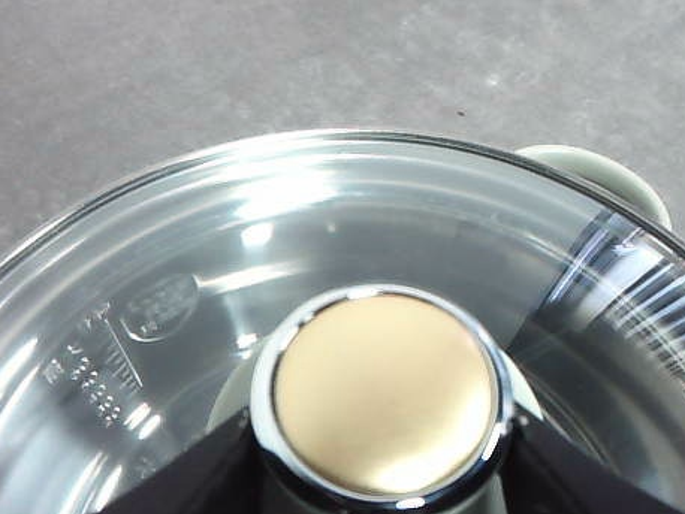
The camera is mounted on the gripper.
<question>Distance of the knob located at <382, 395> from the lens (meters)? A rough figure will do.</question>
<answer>around 0.10 meters</answer>
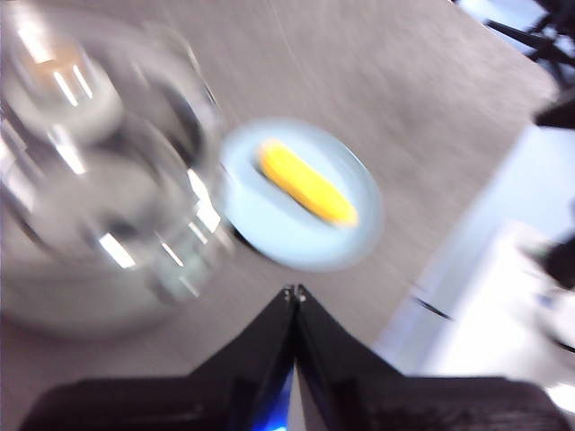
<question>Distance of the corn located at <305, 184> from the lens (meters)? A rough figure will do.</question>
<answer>around 0.49 meters</answer>
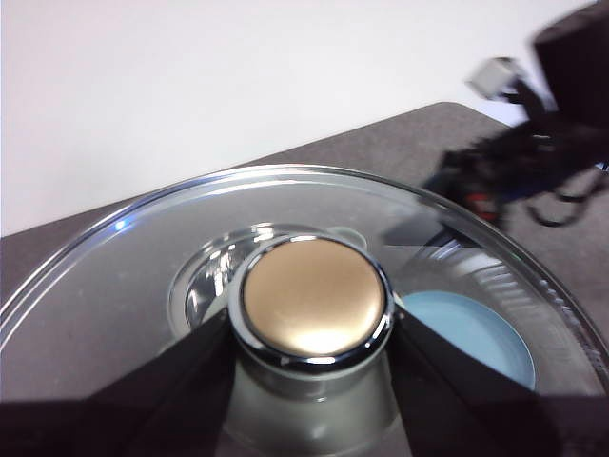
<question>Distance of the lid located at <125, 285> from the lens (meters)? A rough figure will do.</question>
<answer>around 0.20 meters</answer>
